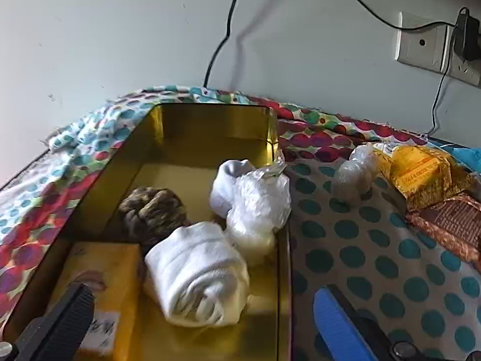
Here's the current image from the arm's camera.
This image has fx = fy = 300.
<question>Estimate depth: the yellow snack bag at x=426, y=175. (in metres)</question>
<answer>0.253 metres or so.</answer>
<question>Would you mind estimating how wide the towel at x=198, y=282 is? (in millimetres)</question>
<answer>57 millimetres, roughly.</answer>
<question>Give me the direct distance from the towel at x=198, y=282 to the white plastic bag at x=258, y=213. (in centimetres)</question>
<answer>Straight line: 6.0 centimetres.</answer>
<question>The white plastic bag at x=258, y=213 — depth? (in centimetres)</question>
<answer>The white plastic bag at x=258, y=213 sits about 19.4 centimetres away.</answer>
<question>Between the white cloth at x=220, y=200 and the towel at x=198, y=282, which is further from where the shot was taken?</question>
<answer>My answer is the white cloth.</answer>
